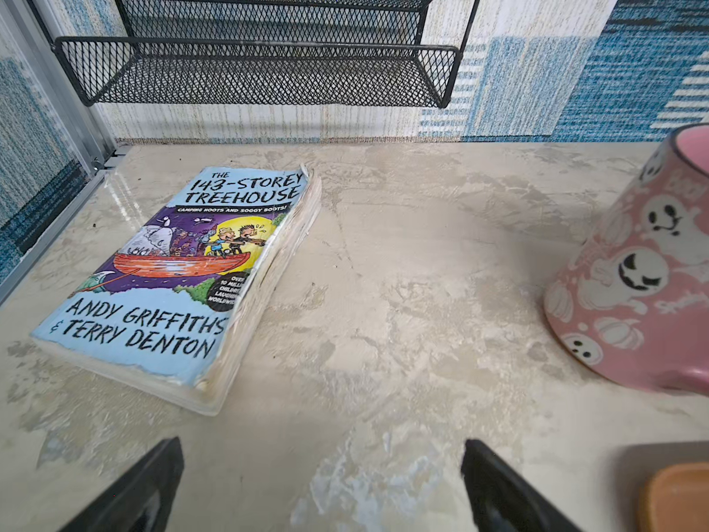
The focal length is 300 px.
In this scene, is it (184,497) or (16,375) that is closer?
(184,497)

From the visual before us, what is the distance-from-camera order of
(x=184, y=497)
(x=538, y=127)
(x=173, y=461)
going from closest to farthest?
(x=173, y=461) < (x=184, y=497) < (x=538, y=127)

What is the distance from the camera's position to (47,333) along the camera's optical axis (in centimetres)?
15.9

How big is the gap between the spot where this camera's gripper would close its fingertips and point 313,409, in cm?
8.5

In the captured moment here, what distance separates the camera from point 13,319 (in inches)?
7.31

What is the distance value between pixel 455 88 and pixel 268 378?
1.304ft

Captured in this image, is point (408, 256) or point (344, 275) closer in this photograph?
point (344, 275)

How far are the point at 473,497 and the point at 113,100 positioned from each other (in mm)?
369

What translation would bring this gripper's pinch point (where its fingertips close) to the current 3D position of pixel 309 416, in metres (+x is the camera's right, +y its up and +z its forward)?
(-0.015, -0.032, 0.076)

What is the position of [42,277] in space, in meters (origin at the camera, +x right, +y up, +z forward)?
(-0.247, -0.009, 0.210)

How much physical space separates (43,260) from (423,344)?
30.9cm

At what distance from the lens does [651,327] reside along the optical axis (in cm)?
17.2

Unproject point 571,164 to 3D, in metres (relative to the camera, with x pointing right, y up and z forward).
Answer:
(0.257, 0.115, 0.386)

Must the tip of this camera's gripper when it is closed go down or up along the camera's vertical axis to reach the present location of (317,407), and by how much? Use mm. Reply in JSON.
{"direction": "down", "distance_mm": 29}

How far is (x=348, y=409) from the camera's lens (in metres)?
0.176

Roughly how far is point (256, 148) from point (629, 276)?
355 mm

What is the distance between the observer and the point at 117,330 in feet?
0.532

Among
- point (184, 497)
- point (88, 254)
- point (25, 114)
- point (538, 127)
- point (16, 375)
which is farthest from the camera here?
point (538, 127)

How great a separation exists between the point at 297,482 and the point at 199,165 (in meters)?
0.314

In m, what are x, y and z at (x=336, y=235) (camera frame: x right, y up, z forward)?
(-0.019, 0.026, 0.270)

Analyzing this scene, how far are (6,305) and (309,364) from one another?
227 millimetres

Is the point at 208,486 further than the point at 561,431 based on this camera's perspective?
No

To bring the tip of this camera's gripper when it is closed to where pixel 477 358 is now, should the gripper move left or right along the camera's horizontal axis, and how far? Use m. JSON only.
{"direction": "right", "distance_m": 0.090}

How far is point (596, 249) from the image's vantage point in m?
0.190

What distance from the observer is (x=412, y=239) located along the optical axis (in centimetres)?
27.5

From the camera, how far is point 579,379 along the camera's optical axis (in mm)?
207

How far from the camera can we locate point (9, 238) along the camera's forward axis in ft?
0.866
